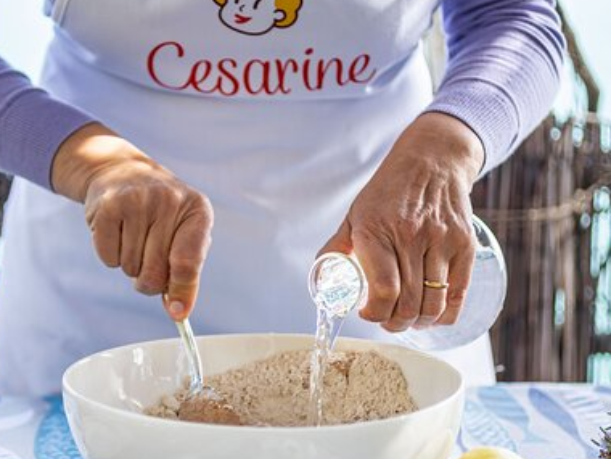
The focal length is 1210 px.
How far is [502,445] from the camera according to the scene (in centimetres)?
131

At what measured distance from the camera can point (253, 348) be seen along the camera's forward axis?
3.96 feet

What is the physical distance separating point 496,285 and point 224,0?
481 mm

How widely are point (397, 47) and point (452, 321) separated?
1.55 ft

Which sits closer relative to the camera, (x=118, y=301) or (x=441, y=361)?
(x=441, y=361)

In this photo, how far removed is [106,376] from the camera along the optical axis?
44.2 inches

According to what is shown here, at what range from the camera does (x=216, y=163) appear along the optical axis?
1.52m

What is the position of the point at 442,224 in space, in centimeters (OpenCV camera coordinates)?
(13, 0, 115)

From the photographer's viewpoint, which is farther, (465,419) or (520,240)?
(520,240)

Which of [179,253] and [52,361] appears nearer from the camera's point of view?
[179,253]

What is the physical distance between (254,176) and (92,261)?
0.78ft

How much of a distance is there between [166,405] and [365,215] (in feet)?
0.86

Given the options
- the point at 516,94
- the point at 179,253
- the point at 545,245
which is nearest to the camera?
the point at 179,253

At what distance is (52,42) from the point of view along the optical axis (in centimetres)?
162

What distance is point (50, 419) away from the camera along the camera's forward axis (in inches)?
54.3

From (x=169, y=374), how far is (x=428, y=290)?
266mm

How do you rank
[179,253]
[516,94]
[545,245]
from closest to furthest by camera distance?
[179,253]
[516,94]
[545,245]

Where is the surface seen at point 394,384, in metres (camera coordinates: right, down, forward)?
(0.08, 0.14, 1.13)

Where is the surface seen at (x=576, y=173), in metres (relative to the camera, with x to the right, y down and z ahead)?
(0.70, -0.14, 3.22)

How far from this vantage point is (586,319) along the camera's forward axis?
129 inches

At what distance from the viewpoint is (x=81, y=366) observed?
1083 mm

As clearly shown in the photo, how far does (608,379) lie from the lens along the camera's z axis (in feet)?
11.1

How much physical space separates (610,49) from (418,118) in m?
5.51
